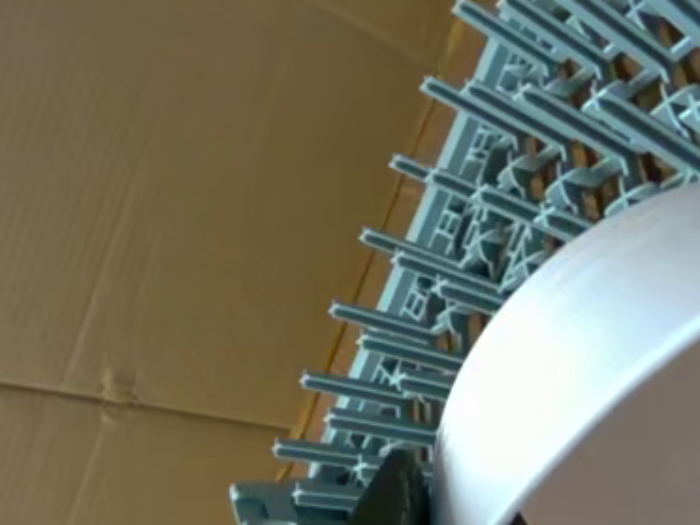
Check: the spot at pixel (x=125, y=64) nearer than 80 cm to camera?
yep
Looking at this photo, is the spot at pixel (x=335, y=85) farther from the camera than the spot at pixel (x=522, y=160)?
yep
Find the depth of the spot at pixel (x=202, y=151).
about 52.5 cm
